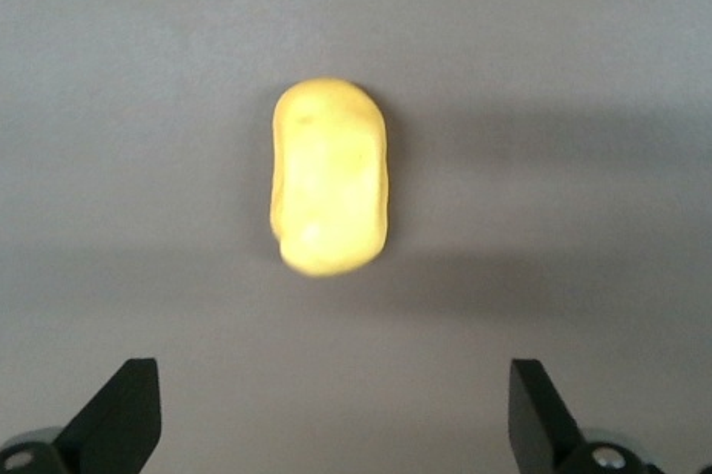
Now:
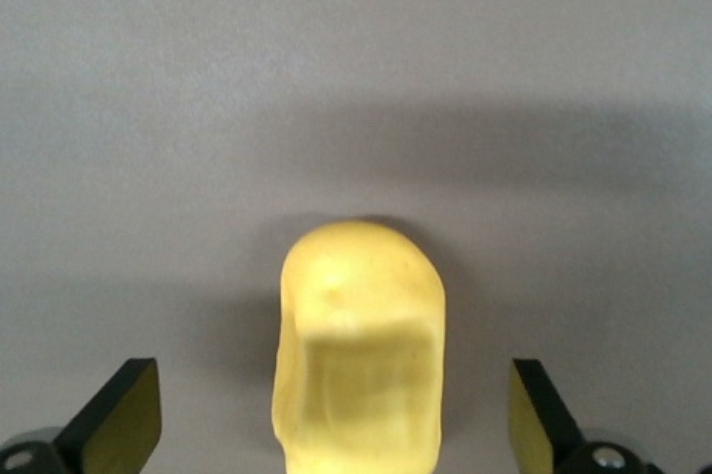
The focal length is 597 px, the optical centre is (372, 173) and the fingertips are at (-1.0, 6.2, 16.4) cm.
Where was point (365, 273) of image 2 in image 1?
[327, 103]
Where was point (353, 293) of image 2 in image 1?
[318, 117]
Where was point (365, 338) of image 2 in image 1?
[326, 144]
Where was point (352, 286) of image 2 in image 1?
[318, 112]
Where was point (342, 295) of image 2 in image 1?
[311, 118]
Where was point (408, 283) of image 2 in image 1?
[356, 110]
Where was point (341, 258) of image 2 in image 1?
[311, 95]
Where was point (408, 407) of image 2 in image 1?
[358, 198]
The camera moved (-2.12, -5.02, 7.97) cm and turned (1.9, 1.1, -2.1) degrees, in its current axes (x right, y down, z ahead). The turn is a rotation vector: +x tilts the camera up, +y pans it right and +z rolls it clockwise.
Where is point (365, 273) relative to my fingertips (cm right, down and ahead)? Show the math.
Match in image 1: (327, 103)
Lens distortion: small
Corrected for the turn = (327, 103) rotated by (-1.9, -1.1, 2.1) degrees = (318, 121)
Parallax in y = 121 - 273 = -152 px
Pixels from centre = 121 - 173 = -52 px
Depth = (focal length * move down - pixels from centre * move ahead) / parallax = (597 * (-5.02) - (-52) * 7.97) / (-152) = (-2996.94 - (-414.44)) / (-152) = -2582.5 / (-152) = 17.0 cm
Right of the camera = (x - centre x) * depth / focal length = (365 - 372) * 17.0 / 597 = -0.2 cm
Down from the camera = (y - centre y) * depth / focal length = (273 - 173) * 17.0 / 597 = 2.8 cm
From the fingertips = (right, down, depth) - fingertips = (-0.2, 2.8, 17.0) - (-1.0, 6.2, 16.4) = (0.8, -3.4, 0.6) cm
Is that point where the fingertips would close? no
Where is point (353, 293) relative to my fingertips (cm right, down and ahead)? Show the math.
Match in image 1: (318, 117)
Lens distortion: small
Corrected for the turn = (318, 117) rotated by (-1.9, -1.1, 2.1) degrees = (308, 135)
Parallax in y = 135 - 293 = -158 px
Pixels from centre = 135 - 173 = -38 px
Depth = (focal length * move down - pixels from centre * move ahead) / parallax = (597 * (-5.02) - (-38) * 7.97) / (-158) = (-2996.94 - (-302.86)) / (-158) = -2694.08 / (-158) = 17.1 cm
Right of the camera = (x - centre x) * depth / focal length = (353 - 372) * 17.1 / 597 = -0.5 cm
Down from the camera = (y - centre y) * depth / focal length = (293 - 173) * 17.1 / 597 = 3.4 cm
From the fingertips = (right, down, depth) - fingertips = (-0.5, 3.4, 17.1) - (-1.0, 6.2, 16.4) = (0.5, -2.8, 0.7) cm
Is that point where the fingertips would close? no
